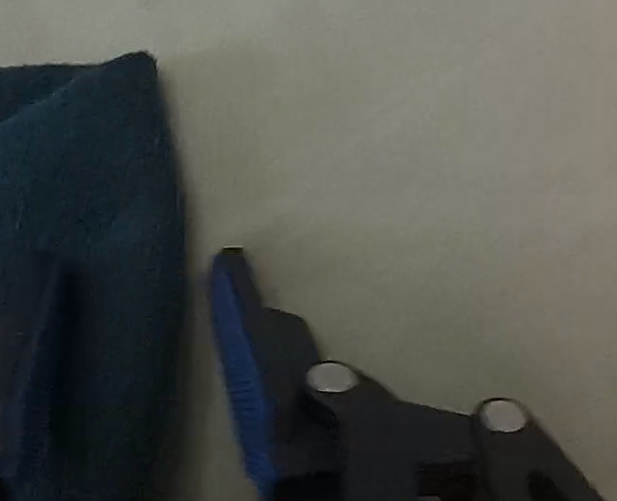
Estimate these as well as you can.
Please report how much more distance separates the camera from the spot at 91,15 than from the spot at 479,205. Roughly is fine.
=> 0.03m
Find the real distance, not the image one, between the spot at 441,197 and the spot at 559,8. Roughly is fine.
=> 0.05m
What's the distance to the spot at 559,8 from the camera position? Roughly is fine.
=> 0.12m
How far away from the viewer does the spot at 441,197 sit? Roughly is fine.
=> 0.11m
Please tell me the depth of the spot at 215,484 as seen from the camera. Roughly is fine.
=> 0.10m
